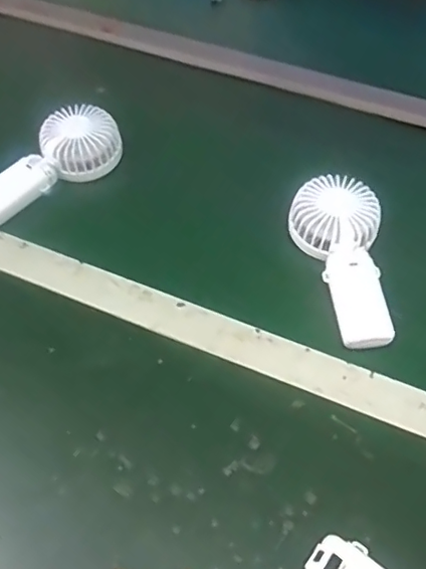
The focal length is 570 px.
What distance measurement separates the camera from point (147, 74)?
0.738 metres

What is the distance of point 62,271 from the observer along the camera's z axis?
20.92 inches

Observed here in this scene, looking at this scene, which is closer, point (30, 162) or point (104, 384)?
point (104, 384)

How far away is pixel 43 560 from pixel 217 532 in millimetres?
120

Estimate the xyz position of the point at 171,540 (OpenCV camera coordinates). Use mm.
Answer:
(-29, 176, 393)

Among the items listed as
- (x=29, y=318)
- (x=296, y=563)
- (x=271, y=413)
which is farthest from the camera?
(x=29, y=318)

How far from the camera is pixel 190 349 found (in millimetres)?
481

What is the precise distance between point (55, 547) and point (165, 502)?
0.263ft

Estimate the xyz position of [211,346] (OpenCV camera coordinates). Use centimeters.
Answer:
(-0.1, 5.4, 49.5)

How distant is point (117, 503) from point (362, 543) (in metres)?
0.174

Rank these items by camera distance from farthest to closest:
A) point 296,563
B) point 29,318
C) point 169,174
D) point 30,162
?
point 169,174, point 30,162, point 29,318, point 296,563

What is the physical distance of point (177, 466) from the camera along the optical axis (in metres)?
0.424

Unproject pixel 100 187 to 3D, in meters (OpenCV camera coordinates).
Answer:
(-0.152, -0.131, 0.765)

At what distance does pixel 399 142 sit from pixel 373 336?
1.256 feet

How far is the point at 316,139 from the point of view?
2.610 feet

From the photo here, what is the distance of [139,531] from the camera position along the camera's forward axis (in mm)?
396

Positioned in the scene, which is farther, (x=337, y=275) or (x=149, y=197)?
(x=149, y=197)

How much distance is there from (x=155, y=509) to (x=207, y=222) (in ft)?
1.639

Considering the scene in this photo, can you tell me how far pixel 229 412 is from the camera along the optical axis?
17.67 inches

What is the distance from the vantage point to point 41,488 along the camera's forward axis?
416 mm

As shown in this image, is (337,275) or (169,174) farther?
(169,174)

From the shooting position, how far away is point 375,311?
1.675ft
